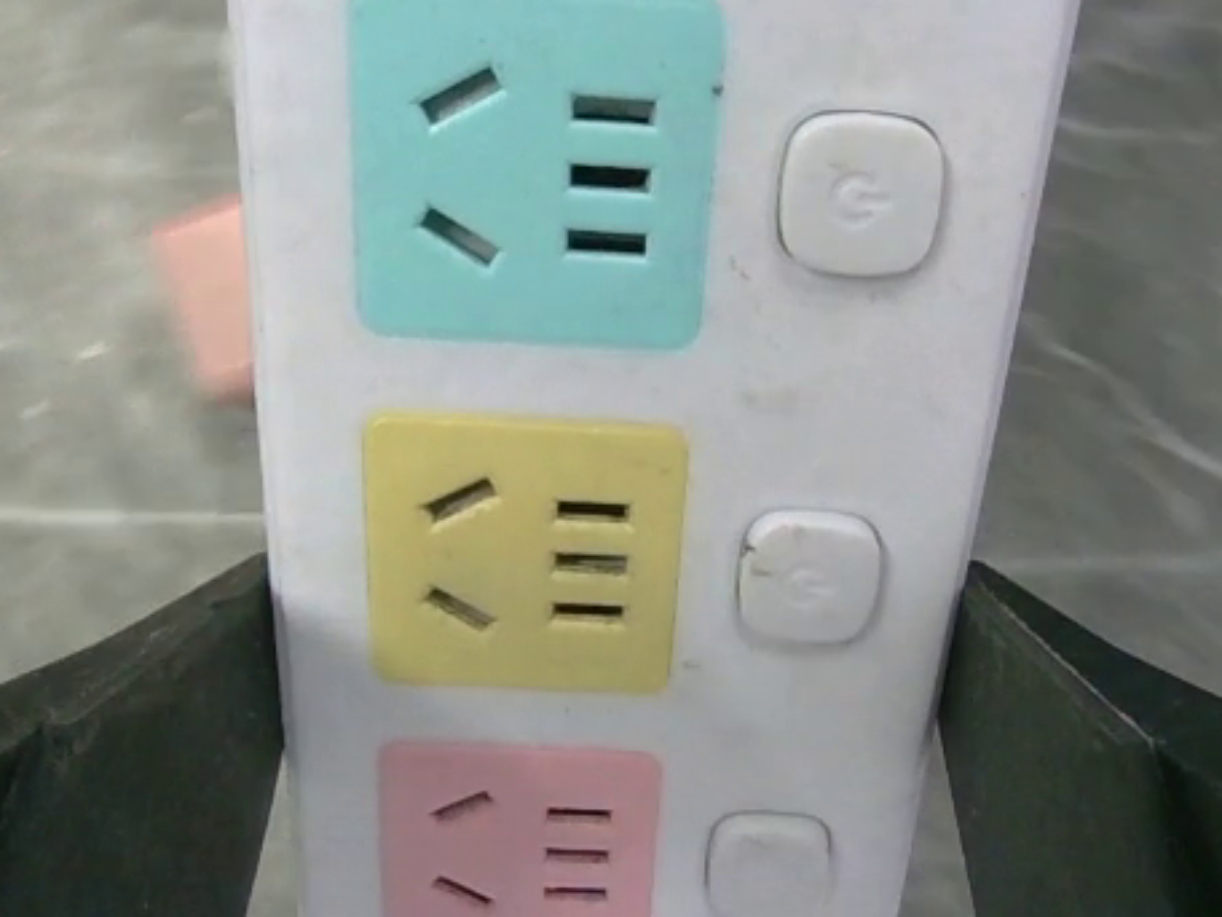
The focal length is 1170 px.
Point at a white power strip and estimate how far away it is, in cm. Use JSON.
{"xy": [609, 478], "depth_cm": 12.4}
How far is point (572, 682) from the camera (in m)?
0.132
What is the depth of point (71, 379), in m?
0.259
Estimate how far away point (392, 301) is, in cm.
11.7
